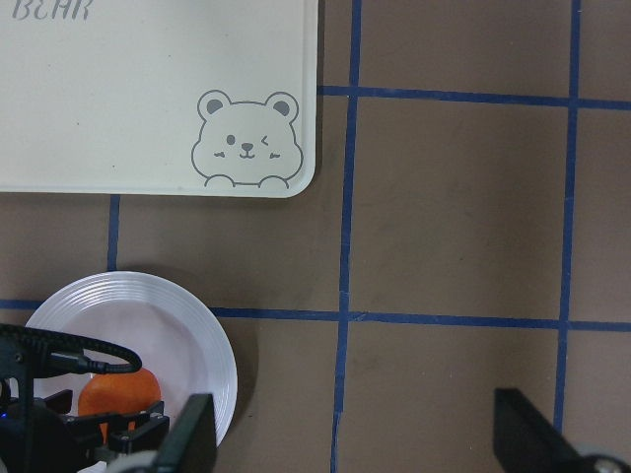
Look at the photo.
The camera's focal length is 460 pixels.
Going 30 inches along the direction the fingers point: short of the tray at <130, 96> still? Return JSON.
Answer: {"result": false}
what sideways move puts the gripper in line with the tray at <130, 96>? Report lengths in inches. Return JSON. Count right as positive.
Answer: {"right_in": -8.2}
by how far is the tray at <130, 96> above or below the gripper axis in the wrist cam image
Report lengths in inches. Return JSON. Use signs: + is up.
Answer: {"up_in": 6.6}
How much approach distance remains between the fingertips and the plate at <139, 310>? Report lengths in inches. Return JSON.
Answer: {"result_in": 11.8}
Give the lateral move that would center the gripper on the plate at <139, 310>. Report lengths in inches. Return JSON. Positive means right.
Answer: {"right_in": -7.6}
